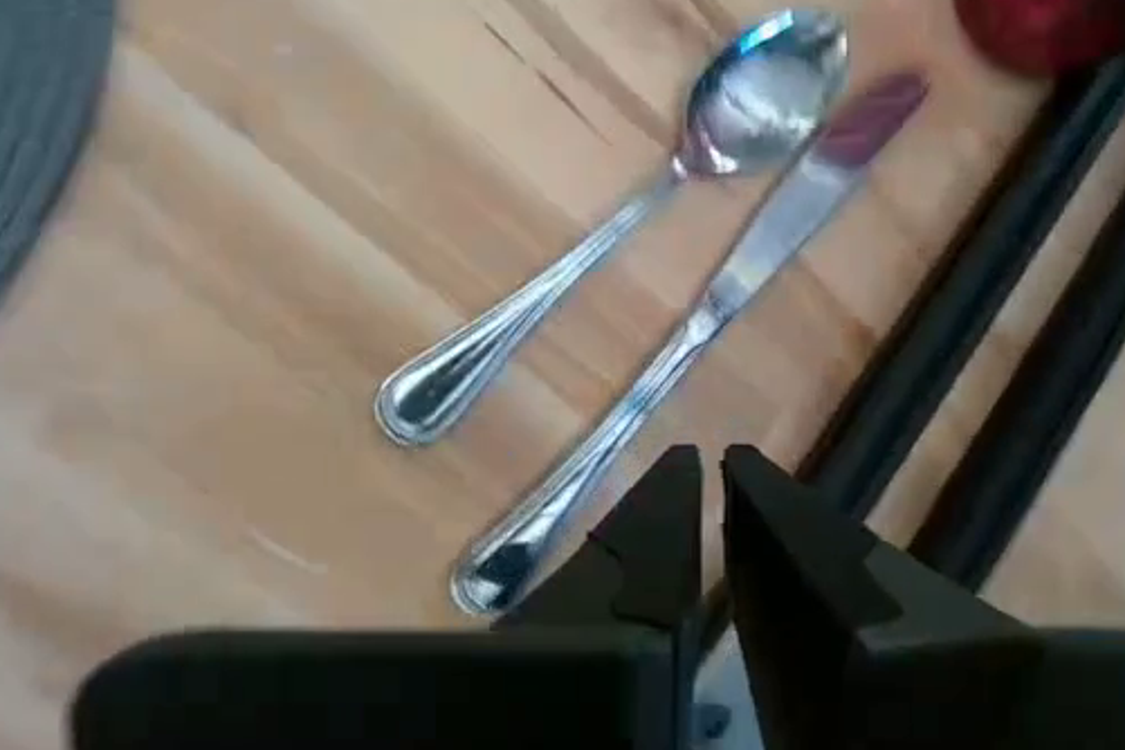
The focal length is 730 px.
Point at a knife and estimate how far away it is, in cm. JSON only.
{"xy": [495, 573], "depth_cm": 20.9}
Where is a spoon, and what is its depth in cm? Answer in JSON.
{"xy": [769, 86], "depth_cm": 24.6}
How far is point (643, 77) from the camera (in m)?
0.230
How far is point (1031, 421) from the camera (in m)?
0.262
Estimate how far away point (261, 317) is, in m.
0.190
